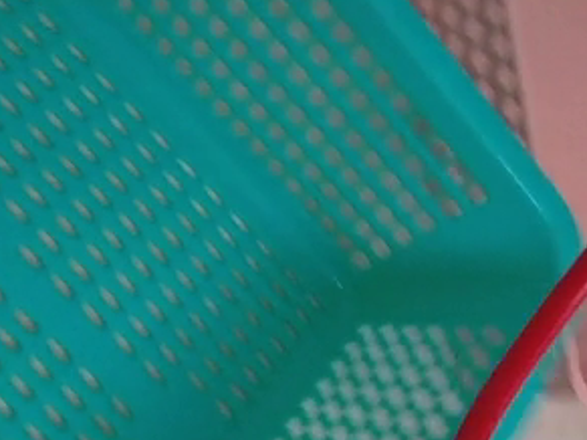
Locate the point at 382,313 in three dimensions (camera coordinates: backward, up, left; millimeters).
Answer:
(-331, -39, -37)

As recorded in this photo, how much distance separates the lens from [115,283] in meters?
0.308

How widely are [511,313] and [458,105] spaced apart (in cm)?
7.6

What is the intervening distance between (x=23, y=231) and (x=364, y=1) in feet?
0.477

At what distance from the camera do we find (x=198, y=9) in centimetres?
31.0

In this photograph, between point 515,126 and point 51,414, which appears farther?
point 515,126

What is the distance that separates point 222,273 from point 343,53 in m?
0.101

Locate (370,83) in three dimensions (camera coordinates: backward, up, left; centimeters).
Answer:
(-28.9, 4.8, -2.8)

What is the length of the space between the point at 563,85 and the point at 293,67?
0.222 metres

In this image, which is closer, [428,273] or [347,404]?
[347,404]

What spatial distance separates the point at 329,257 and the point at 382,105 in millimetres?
80

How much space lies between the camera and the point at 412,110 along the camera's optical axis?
0.286 metres

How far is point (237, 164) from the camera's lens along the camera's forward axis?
342 mm

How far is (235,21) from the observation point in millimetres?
306

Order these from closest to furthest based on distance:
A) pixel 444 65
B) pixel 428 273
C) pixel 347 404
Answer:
pixel 444 65
pixel 347 404
pixel 428 273

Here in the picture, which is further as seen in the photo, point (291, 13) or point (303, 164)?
point (303, 164)

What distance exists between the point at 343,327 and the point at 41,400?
4.88 inches

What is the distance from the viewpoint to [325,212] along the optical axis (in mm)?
337

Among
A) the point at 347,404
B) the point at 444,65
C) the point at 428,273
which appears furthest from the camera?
the point at 428,273

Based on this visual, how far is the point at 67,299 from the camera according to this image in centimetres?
29.9

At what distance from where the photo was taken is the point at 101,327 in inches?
11.88

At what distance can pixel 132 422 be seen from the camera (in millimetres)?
296

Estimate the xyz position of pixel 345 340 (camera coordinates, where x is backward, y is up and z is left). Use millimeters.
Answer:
(-334, -51, -22)
